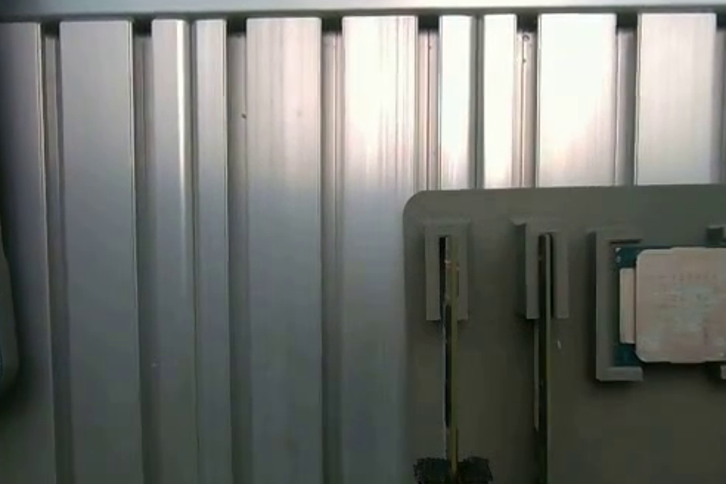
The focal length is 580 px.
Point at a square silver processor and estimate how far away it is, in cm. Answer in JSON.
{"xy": [683, 295], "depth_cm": 21.7}
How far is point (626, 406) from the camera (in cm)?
23.3
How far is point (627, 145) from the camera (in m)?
0.236
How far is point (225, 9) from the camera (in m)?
0.240
